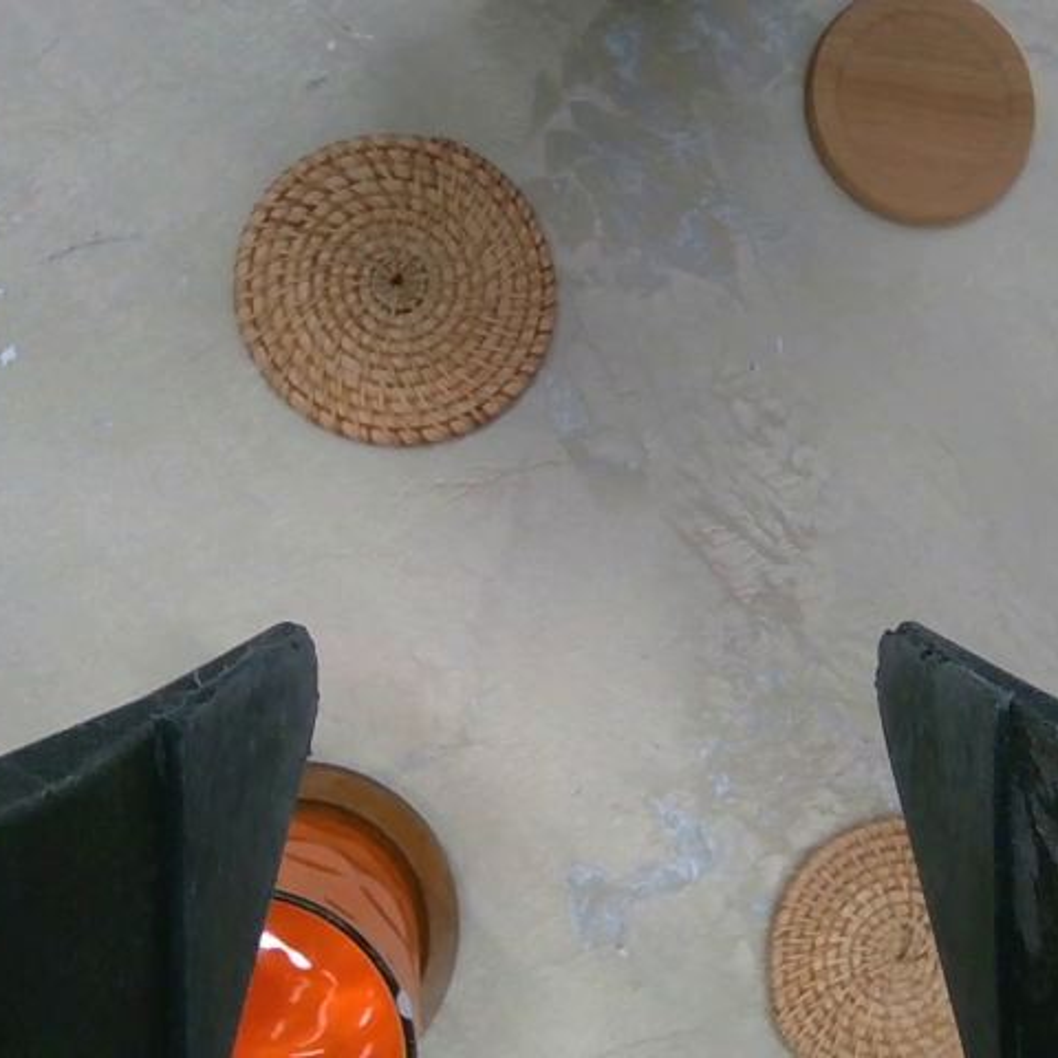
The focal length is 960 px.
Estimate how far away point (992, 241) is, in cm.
36.3
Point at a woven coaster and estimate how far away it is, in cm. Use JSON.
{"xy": [397, 276], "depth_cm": 32.6}
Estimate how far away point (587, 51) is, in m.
0.34
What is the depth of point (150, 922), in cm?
9.5
